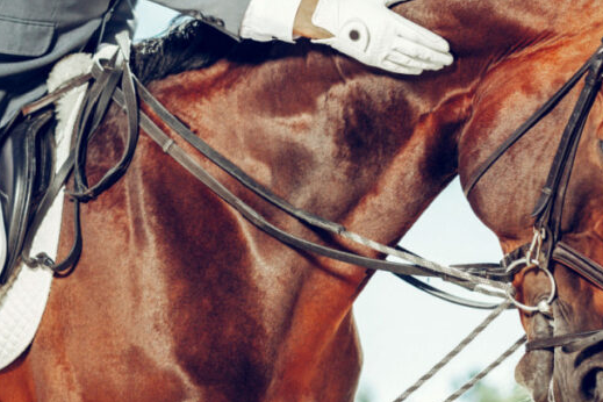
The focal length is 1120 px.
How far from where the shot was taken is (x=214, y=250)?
2.86 meters

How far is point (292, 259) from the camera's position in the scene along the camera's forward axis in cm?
289

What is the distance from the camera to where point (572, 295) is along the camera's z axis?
2.73 meters

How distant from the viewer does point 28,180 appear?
2898 mm

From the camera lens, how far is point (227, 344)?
2.77 m

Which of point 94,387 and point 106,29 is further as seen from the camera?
point 106,29

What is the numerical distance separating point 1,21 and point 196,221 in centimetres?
75

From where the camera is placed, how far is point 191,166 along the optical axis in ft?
9.48

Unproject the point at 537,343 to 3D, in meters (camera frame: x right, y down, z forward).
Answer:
(0.57, 0.35, 2.75)

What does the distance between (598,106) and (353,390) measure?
105 centimetres

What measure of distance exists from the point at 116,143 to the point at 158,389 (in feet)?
2.32

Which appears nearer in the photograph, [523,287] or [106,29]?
[523,287]

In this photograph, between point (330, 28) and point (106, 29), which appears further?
point (106, 29)

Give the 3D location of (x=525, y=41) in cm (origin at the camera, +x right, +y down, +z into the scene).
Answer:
(57, -41, 292)

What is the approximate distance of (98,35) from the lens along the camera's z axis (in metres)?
3.27

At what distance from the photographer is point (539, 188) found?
2758 mm

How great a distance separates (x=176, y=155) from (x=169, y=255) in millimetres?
270

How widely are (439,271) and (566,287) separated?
335 mm

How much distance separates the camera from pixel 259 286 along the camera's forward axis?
2.86 meters

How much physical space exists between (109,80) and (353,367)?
1.06 m

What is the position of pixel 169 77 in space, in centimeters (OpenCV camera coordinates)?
(-37, -35, 313)
